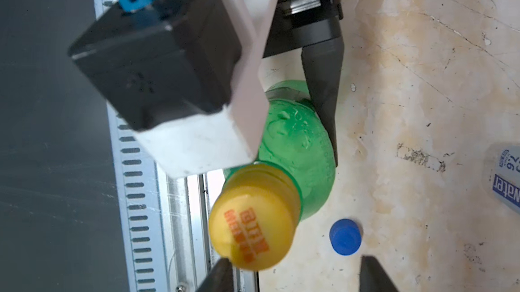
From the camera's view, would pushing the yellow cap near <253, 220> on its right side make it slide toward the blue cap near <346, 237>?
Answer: No.
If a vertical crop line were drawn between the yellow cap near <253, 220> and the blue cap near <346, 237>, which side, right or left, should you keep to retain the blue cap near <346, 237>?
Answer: Right.
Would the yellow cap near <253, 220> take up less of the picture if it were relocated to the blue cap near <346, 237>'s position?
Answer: Yes.
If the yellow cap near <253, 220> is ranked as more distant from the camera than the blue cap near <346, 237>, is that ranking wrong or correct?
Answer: Wrong.
